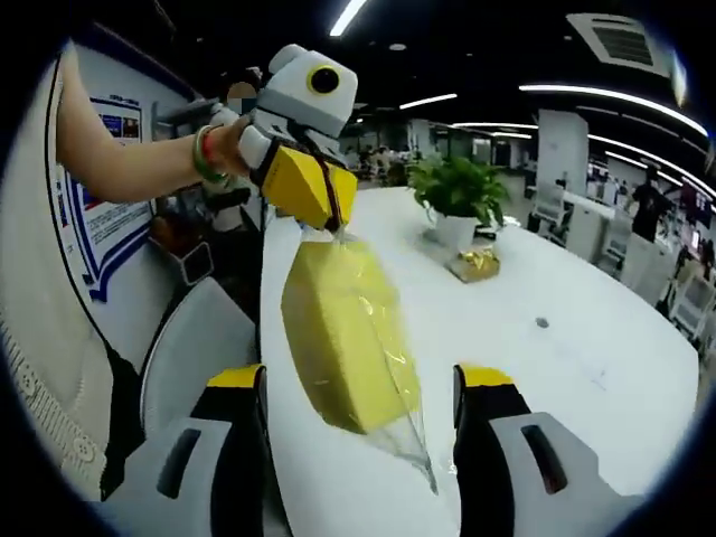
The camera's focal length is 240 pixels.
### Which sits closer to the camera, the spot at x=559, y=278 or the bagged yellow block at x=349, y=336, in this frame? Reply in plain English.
The bagged yellow block at x=349, y=336 is the nearer one.

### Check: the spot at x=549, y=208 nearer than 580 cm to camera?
Yep.

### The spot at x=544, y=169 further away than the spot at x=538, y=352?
Yep.

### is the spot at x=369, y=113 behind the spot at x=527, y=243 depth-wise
Yep.

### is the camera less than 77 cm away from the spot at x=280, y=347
Yep.

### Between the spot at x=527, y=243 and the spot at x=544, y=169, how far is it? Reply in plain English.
About 461.9 cm apart.

